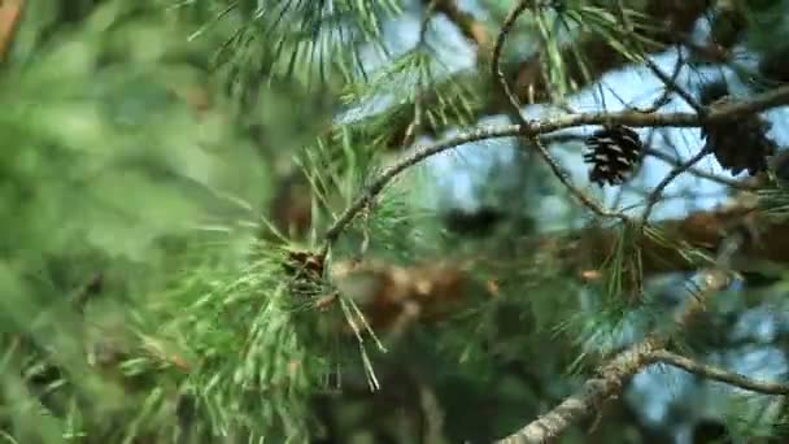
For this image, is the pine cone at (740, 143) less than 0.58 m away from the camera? nope
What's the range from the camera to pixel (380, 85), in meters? 1.325 m
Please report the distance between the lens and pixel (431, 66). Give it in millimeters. 1325 mm
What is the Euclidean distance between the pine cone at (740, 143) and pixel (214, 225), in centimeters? 59.4 cm
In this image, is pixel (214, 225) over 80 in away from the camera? nope
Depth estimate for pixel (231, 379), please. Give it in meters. 1.546 m
